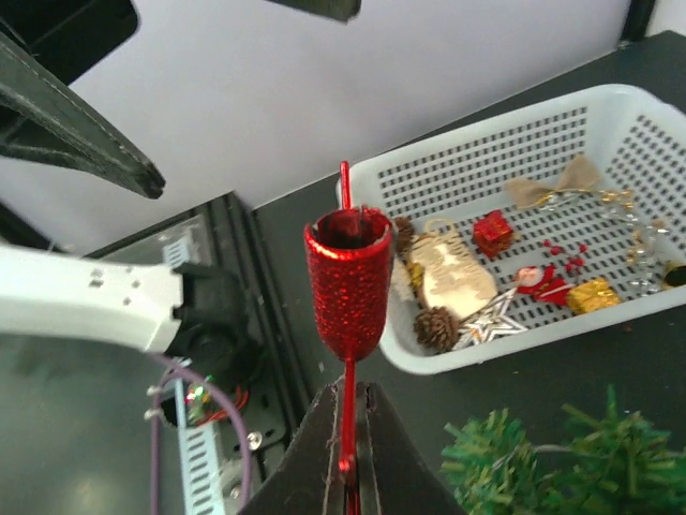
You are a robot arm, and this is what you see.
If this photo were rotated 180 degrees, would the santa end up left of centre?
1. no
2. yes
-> 2
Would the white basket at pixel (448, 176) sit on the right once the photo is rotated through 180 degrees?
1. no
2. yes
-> 1
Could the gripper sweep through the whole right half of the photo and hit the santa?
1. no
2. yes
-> 2
